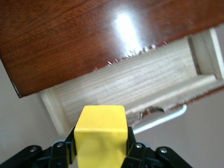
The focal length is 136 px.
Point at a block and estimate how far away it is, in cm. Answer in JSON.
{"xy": [101, 134], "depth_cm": 12.0}
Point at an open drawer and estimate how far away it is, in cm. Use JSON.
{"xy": [133, 82], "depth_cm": 28.2}
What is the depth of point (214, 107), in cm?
43.3
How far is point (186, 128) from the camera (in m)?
0.430
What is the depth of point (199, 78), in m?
0.269
